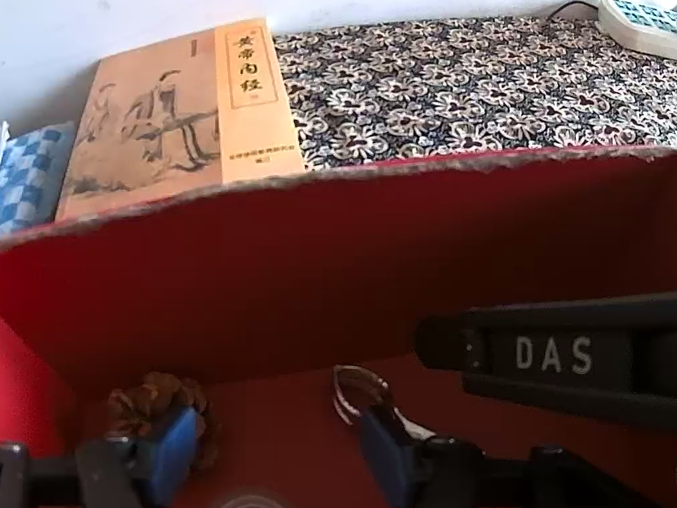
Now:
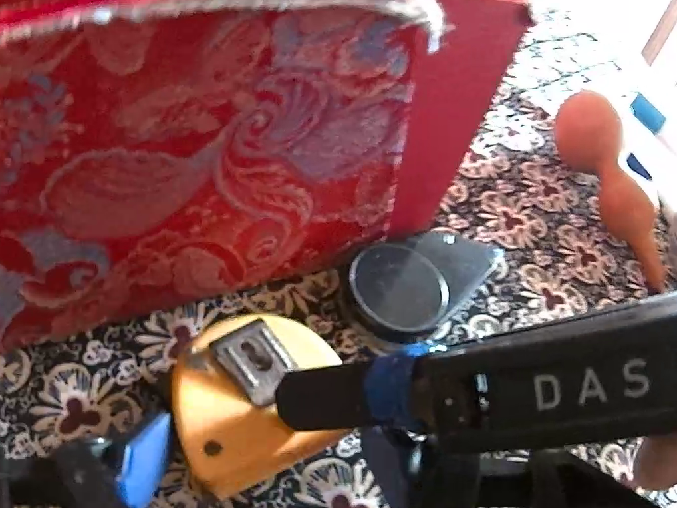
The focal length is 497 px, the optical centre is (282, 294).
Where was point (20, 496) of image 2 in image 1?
on the gripper
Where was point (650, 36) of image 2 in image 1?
out of view
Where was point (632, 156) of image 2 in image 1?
out of view
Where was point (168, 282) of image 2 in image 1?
out of view
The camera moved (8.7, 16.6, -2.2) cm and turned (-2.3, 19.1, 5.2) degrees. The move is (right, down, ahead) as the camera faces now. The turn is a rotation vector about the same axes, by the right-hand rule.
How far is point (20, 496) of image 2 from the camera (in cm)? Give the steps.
Match in image 1: it moves with the camera, so can't triangulate
Estimated depth: about 8.3 cm
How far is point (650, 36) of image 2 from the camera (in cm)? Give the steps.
Match in image 1: out of view, so can't triangulate
Estimated depth: about 102.5 cm
